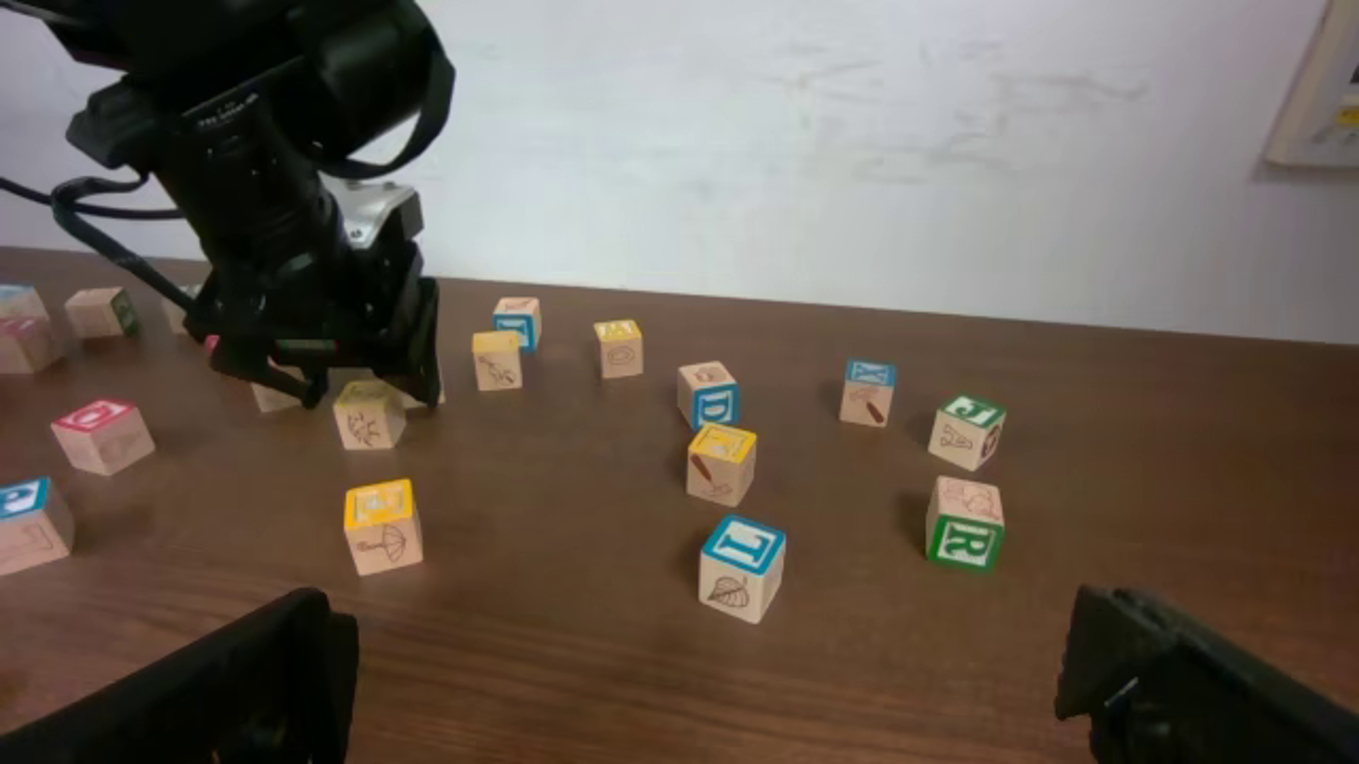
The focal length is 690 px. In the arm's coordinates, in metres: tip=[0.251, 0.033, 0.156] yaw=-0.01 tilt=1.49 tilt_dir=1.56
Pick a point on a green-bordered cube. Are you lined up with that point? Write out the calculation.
Green-bordered cube: pixel (965, 518)
Where the gripper would land if lowered vertically: below the picture
Offset right in the picture ≈ 0.139 m
Offset up in the picture ≈ 0.192 m
Picture right, in the arm's axes = (cos(yaw), sin(yaw)) = (cos(-0.01), sin(-0.01)) = (1.000, -0.010)
Picture up, in the arm's axes = (-sin(yaw), cos(yaw)) = (0.010, 1.000)
Move = offset right * picture right + offset up * picture up = 0.139 * (1.000, -0.010) + 0.192 * (0.010, 1.000) = (0.141, 0.191) m
New position = tip + move = (0.251, 0.033) + (0.141, 0.191) = (0.392, 0.224) m
Distance to move = sqrt(0.141^2 + 0.191^2) = 0.237 m
Lined up (within 0.02 m)? 0.237 >= 0.02, so no
